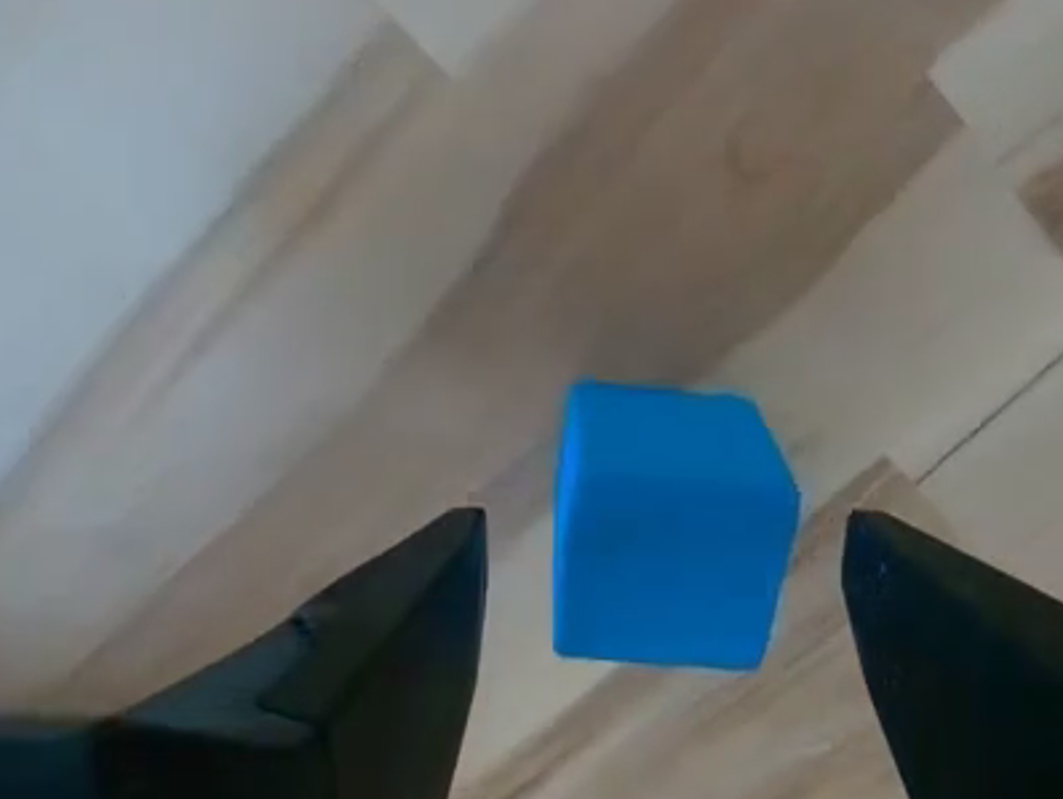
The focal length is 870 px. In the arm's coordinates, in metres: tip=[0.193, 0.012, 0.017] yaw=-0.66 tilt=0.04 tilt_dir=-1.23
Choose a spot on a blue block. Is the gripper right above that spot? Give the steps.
Blue block: pixel (677, 493)
Where the gripper would land: (677, 534)
Gap right in the picture ~ 0.001 m
Gap up in the picture ~ 0.006 m
Picture right, in the arm's axes = (cos(yaw), sin(yaw)) = (cos(-0.66), sin(-0.66)) = (0.790, -0.613)
Picture up, in the arm's axes = (-sin(yaw), cos(yaw)) = (0.613, 0.790)
Move = gap right * picture right + gap up * picture up = 0.001 * (0.790, -0.613) + 0.006 * (0.613, 0.790) = (0.004, 0.004) m
Goal = tip + move = (0.193, 0.012) + (0.004, 0.004) = (0.197, 0.016) m
Length of the move = sqrt(0.004**2 + 0.004**2) = 0.006 m
Lined up (within 0.02 m)? 0.006 < 0.02, so yes
